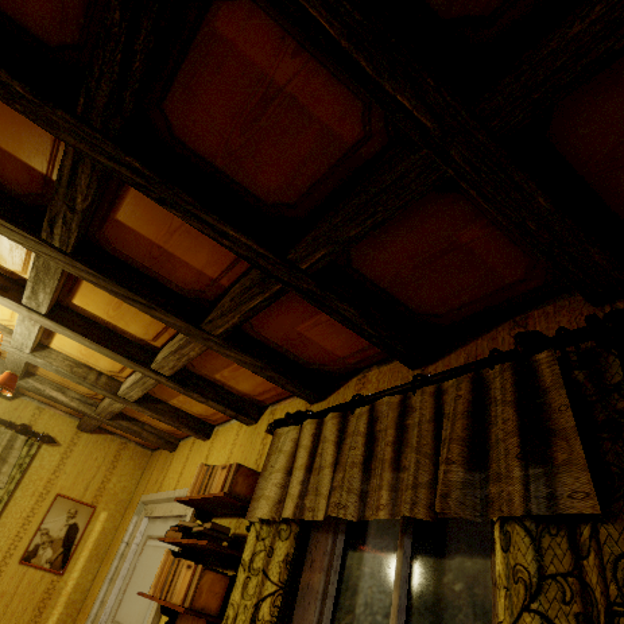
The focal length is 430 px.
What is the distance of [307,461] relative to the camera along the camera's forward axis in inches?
81.3

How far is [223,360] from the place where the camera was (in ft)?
9.31

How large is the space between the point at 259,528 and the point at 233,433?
1.39 metres

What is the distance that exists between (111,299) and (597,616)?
8.24 ft

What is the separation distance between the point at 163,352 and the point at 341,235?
172 cm

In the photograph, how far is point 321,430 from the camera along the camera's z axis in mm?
2140

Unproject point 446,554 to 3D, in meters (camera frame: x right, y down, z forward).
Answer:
(0.48, 0.86, 1.57)

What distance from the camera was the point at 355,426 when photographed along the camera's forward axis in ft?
6.30

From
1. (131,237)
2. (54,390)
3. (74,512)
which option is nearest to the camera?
(131,237)

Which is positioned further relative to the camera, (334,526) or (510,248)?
(334,526)

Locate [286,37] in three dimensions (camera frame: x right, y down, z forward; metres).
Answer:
(-0.07, -0.75, 1.15)

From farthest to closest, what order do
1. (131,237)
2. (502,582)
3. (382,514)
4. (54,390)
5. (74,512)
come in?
(74,512) > (54,390) > (131,237) > (382,514) > (502,582)

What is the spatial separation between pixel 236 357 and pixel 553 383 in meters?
1.67

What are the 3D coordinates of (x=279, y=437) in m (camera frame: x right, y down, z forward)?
(-0.18, 0.69, 2.41)

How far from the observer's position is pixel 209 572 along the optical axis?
7.53ft

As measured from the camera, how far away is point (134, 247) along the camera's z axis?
6.81ft

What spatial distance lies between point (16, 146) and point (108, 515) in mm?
4252

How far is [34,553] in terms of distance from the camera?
4230mm

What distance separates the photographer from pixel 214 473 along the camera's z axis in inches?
110

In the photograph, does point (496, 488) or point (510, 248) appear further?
point (510, 248)

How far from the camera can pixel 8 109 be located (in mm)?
1575

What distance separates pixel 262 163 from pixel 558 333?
112 centimetres
